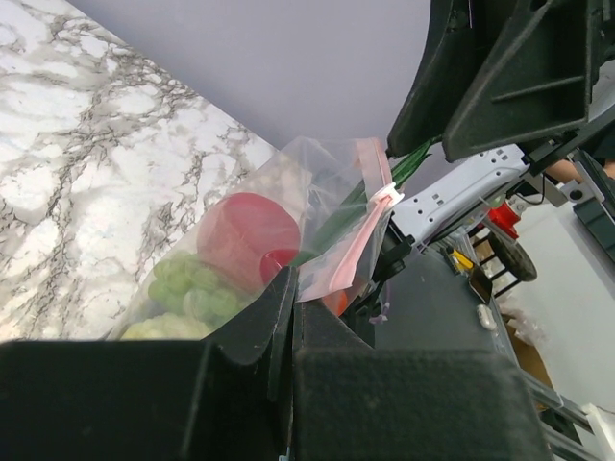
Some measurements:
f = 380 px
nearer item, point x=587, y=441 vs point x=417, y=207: point x=417, y=207
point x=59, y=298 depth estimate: 34.3 centimeters
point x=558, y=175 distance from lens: 78.6 centimeters
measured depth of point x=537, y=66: 18.3 centimeters
